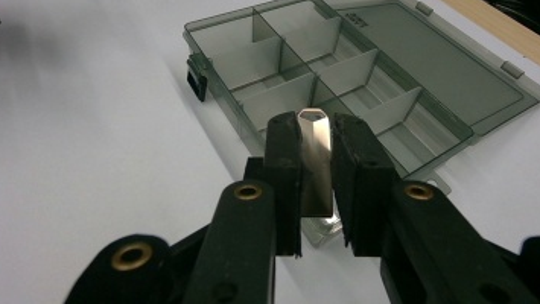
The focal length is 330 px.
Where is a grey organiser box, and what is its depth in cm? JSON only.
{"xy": [443, 88], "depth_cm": 30.2}
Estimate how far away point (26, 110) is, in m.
0.25
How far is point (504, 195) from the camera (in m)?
0.24
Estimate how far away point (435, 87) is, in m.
0.30
